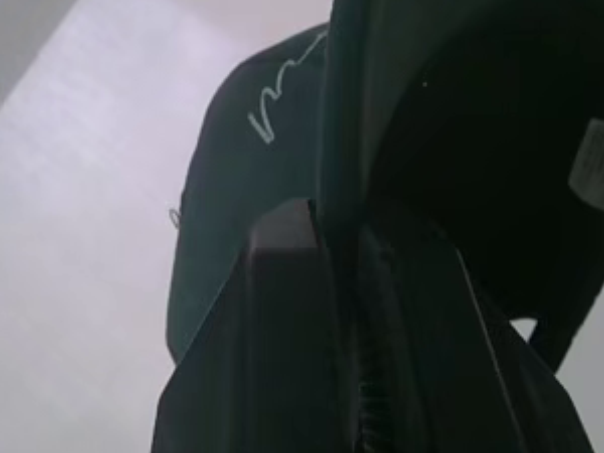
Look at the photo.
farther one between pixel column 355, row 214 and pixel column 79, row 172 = pixel column 79, row 172
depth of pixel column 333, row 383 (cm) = 6.8
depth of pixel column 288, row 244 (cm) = 8.0
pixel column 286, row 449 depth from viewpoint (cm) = 6.3
